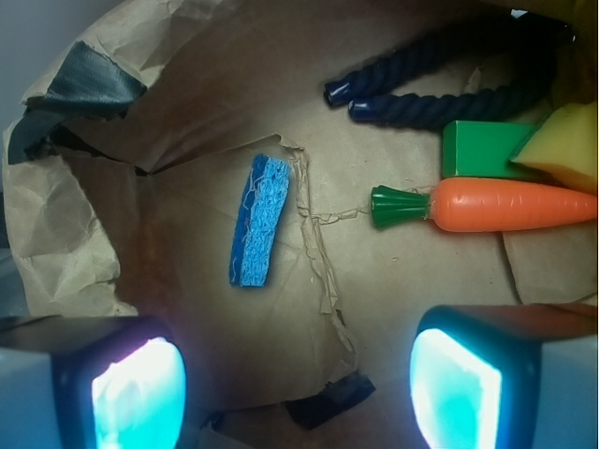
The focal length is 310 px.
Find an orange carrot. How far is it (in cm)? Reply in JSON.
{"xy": [510, 205], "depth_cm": 14.9}
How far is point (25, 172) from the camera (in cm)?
7.6
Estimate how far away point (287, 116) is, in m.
0.187
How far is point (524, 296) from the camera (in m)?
0.165
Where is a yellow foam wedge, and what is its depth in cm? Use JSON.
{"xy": [566, 140], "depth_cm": 13.0}
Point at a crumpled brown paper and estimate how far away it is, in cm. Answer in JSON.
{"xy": [188, 123], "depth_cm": 17.6}
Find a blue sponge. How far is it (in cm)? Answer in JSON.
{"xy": [259, 222], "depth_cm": 16.0}
